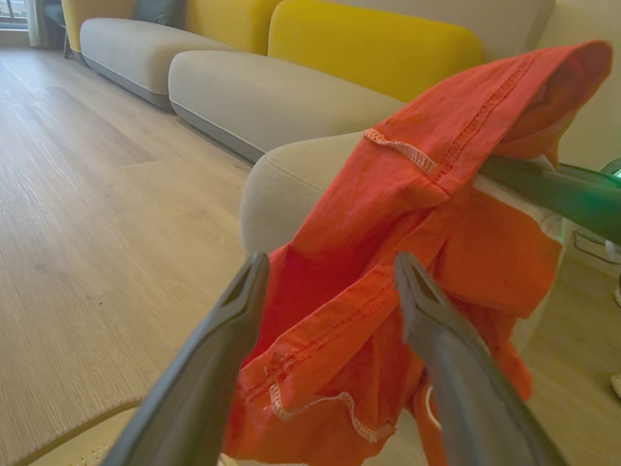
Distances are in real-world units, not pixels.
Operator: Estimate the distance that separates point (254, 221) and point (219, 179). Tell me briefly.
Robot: 63.6 cm
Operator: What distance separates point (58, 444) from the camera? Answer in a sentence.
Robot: It's about 35.7 cm away.
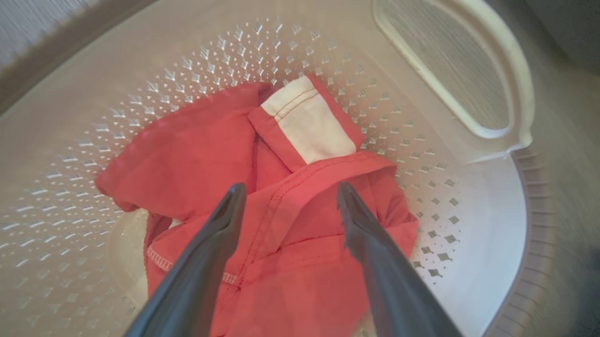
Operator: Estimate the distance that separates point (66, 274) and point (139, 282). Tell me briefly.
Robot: 6.3 cm
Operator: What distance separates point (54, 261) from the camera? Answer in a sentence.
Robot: It's about 14.9 cm away.
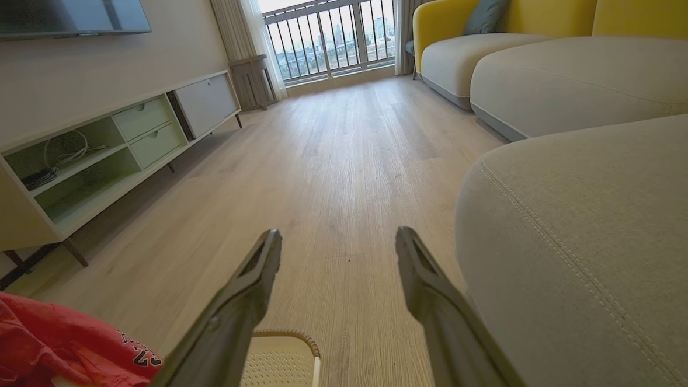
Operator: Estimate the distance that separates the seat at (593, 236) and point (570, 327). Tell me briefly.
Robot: 8.8 cm
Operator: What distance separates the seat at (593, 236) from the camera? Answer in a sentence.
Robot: It's about 27.6 cm away.
